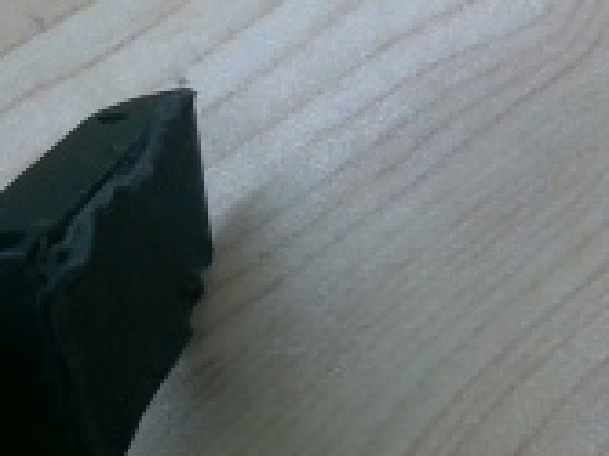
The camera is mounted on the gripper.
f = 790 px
depth excess of point x=187, y=12 over point x=548, y=275 (centimetres) ... 2.2
depth excess of point x=78, y=107 over point x=151, y=118 (centimetres) ... 3.1
viewer distance to point x=351, y=381 (centimetres) ... 9.7
point x=293, y=60 depth estimate (centimetres) ... 11.3
direct distance point x=563, y=155–point x=351, y=381 (centimetres) ... 4.0
distance from camera to point x=563, y=155 (centimetres) ... 10.2
point x=151, y=118 / point x=187, y=12 distance (centimetres) ... 3.9
